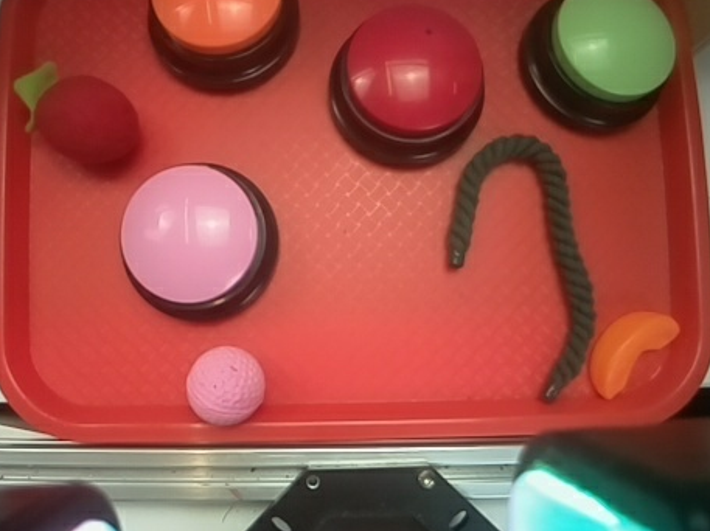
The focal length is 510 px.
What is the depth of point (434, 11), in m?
0.26
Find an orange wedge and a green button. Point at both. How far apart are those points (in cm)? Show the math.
Orange wedge: pixel (629, 350), depth ~ 28.8 cm
Green button: pixel (612, 39), depth ~ 26.7 cm
Difference across the image ~ 17.2 cm
Depth difference = 28.8 - 26.7 = 2.1 cm
Straight-line distance = sqrt(difference across the image**2 + depth difference**2) = sqrt(17.2**2 + 2.1**2) = 17.3 cm
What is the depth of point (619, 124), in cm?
29.6
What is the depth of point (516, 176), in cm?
30.0
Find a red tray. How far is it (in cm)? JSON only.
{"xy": [320, 402], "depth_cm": 29.3}
